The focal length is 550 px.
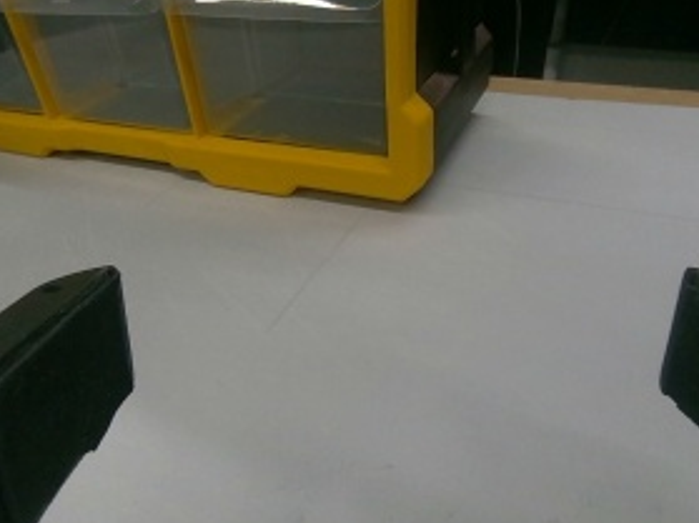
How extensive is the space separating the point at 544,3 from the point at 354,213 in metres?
1.281

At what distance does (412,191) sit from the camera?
0.265 m

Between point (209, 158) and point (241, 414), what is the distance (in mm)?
168

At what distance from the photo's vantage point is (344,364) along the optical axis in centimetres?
19.9

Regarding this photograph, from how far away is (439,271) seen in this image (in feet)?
0.784

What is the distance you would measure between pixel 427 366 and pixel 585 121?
23.8cm

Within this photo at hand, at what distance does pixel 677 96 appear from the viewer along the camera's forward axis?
38.8 cm

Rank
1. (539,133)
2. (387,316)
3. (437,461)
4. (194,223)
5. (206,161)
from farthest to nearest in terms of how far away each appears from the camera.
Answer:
(539,133) > (206,161) > (194,223) > (387,316) > (437,461)

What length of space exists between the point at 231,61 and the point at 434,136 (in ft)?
0.364

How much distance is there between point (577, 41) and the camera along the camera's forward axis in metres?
1.333

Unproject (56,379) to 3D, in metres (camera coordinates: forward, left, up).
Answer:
(0.070, 0.038, -0.015)

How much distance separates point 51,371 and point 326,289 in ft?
0.550

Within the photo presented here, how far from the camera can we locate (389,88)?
0.797ft

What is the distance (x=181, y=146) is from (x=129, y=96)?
0.050 m

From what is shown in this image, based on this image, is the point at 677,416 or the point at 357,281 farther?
the point at 357,281

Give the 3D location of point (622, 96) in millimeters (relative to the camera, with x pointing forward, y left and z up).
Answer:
(392, -197, 119)

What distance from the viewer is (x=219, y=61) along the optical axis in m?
0.283

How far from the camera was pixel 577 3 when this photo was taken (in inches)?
50.84

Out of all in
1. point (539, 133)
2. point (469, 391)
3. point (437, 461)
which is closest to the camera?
point (437, 461)

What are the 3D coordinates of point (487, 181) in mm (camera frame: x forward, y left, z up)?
(299, -76, 44)

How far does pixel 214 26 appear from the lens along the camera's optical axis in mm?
272

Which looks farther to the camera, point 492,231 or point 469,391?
point 492,231

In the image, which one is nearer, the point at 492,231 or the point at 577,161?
the point at 492,231
